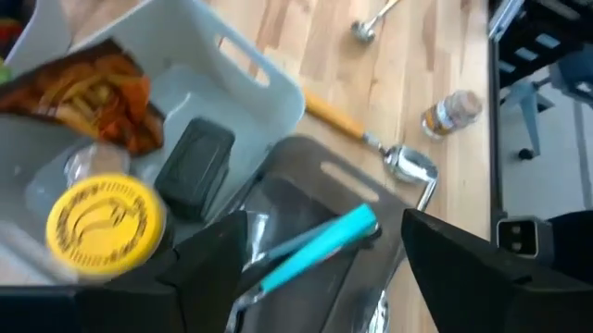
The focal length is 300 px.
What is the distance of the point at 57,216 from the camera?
136mm

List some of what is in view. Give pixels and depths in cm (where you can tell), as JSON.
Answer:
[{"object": "teal-handled utensil", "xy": [315, 242]}, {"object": "yellow lid", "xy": [106, 219], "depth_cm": 14.1}, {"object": "orange-brown snack packet", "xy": [97, 85], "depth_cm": 18.8}, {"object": "small dark rectangular block", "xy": [194, 166], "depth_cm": 18.9}, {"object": "pale grey plastic tray", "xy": [243, 67]}, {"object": "small bottle", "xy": [452, 110], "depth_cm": 32.9}]

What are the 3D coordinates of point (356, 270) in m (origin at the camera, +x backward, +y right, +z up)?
(-0.289, 0.055, -0.097)

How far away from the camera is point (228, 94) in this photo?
296mm

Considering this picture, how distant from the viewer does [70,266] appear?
0.135 metres

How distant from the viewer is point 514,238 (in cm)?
32.8

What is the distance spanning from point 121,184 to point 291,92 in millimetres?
140

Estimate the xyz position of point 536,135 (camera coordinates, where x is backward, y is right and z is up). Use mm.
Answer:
(-1604, 1279, 184)

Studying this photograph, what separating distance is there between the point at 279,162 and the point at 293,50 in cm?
13.5

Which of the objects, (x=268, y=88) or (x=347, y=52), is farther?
(x=347, y=52)

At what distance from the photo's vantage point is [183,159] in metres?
0.189

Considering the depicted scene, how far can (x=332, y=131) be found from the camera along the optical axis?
32.5 centimetres

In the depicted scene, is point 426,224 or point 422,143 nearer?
point 426,224

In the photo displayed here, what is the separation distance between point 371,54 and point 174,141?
0.256m

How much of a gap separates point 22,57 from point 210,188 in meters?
0.163

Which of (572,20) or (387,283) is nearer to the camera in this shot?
(387,283)

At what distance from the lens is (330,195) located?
0.303m

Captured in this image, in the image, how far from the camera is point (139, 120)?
228 mm
